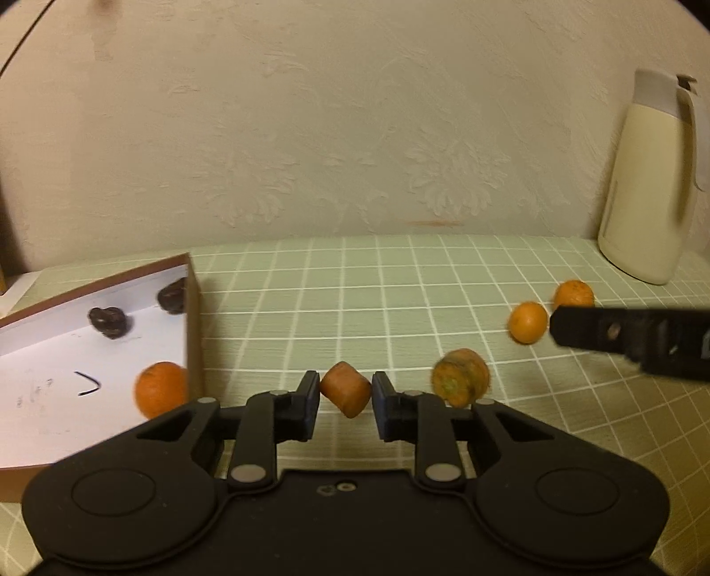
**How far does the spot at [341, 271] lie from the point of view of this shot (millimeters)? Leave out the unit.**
321

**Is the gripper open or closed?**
The gripper is partly open, with an orange chunk visible between its two jaws.

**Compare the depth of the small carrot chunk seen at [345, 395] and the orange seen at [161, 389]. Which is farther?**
orange

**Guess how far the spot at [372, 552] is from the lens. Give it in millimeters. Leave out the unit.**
41

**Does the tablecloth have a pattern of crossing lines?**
Yes, it has a grid of pale lines.

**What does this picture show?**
A black gripper is over a green checked tablecloth with orange-coloured produce, a shallow box holding an orange item and two dark items, and a cream jug against a textured wall.

